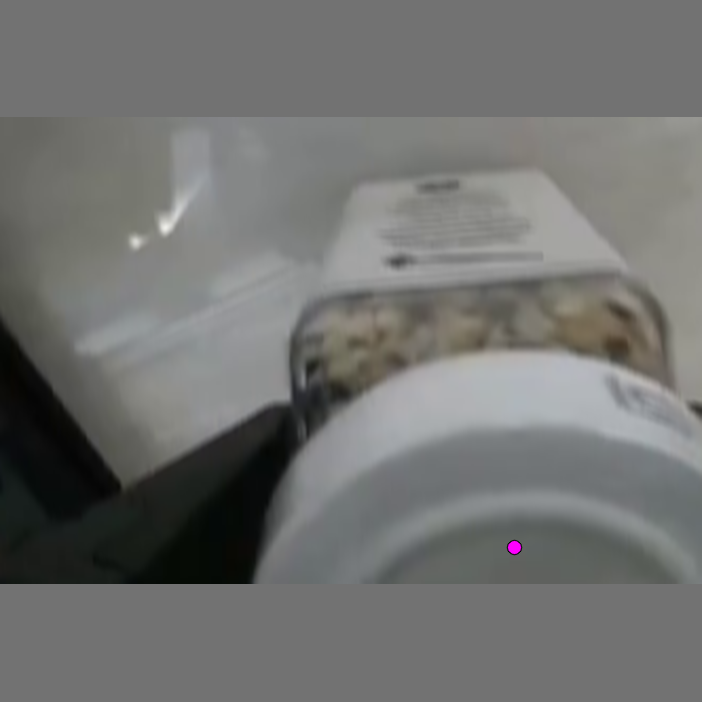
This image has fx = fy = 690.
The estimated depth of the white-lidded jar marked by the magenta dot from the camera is 5 cm.
